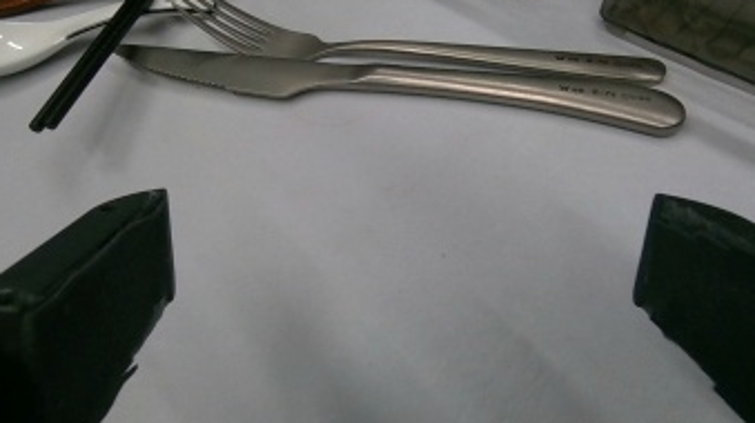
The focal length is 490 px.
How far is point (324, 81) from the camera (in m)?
0.186
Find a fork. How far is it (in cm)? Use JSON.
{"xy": [237, 30], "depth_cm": 21.8}
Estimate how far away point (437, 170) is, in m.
0.158
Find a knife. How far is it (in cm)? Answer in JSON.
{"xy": [631, 107], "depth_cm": 15.7}
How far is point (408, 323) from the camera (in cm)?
12.7
